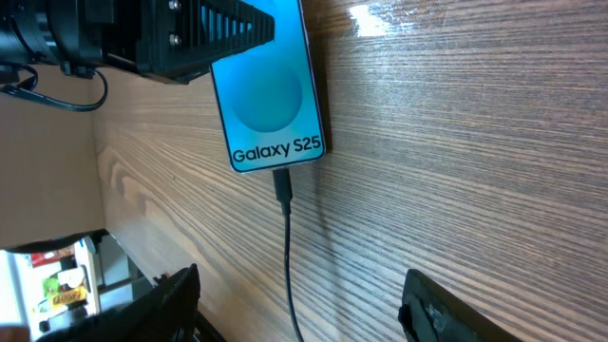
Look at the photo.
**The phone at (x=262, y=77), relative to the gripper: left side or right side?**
left

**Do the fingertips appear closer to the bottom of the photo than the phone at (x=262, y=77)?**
yes

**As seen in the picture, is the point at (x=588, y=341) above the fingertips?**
no

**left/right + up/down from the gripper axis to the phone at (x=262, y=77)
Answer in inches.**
left by 1.1in, then up by 1.6in

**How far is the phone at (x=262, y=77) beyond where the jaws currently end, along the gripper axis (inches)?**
approx. 5.8in

